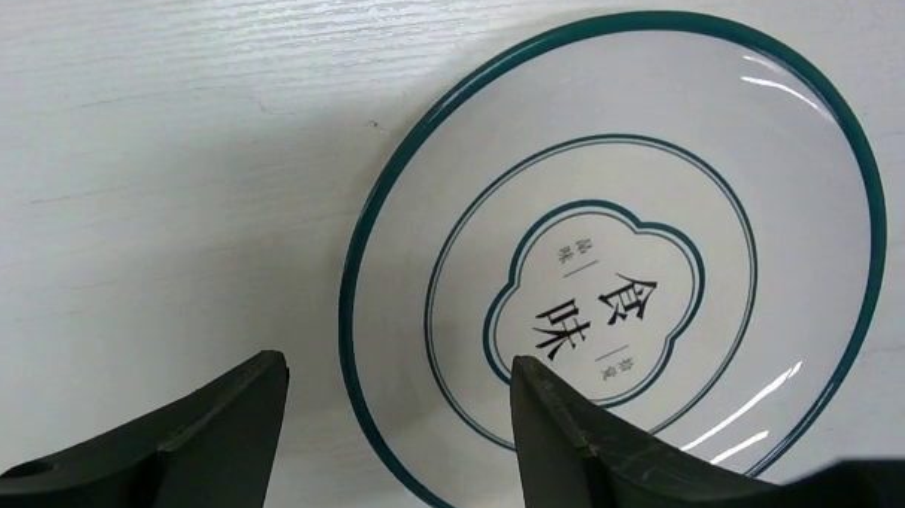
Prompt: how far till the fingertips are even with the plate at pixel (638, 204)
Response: 6.8 cm

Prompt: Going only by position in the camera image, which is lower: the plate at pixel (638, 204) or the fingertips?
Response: the fingertips

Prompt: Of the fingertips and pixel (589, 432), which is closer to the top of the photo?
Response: the fingertips

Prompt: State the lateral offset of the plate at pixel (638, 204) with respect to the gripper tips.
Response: 8.0 cm to the right

